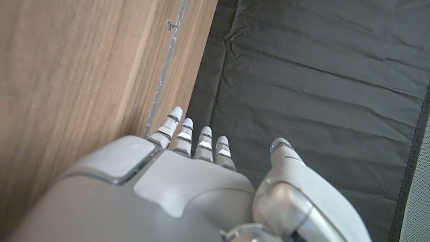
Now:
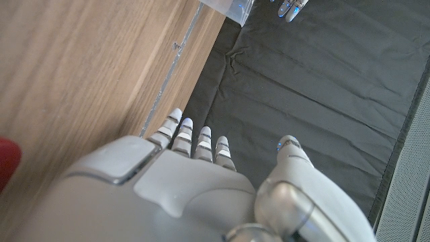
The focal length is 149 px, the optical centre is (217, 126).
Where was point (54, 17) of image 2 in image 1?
out of view
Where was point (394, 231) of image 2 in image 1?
out of view
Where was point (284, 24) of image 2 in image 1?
out of view
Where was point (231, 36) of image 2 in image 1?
[227, 19]
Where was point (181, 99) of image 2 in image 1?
[184, 92]
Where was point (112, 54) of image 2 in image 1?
[93, 26]
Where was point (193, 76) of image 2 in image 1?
[193, 67]
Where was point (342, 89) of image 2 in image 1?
[355, 54]
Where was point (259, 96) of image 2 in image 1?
[266, 77]
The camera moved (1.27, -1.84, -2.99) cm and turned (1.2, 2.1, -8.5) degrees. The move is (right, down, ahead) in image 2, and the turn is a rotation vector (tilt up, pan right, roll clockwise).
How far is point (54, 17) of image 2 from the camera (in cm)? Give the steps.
Same point in image 1: out of view, so can't triangulate
Estimated depth ≈ 8.9 cm
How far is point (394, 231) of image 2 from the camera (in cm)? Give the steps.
Same point in image 1: out of view, so can't triangulate
Estimated depth ≈ 59.9 cm
